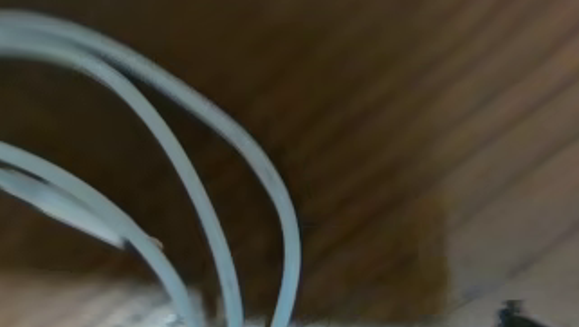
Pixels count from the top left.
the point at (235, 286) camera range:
110 mm
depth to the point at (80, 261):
109 mm
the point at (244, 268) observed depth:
112 mm
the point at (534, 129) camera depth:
113 mm
